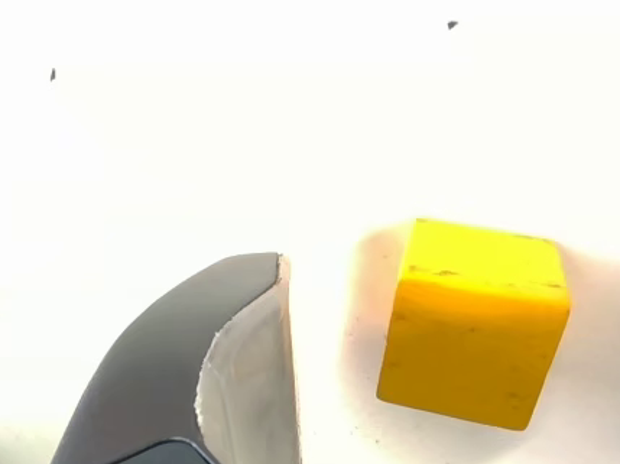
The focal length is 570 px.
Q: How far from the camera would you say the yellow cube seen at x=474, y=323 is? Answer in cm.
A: Depth: 14.1 centimetres.
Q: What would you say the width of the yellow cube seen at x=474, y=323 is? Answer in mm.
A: 41 millimetres wide.
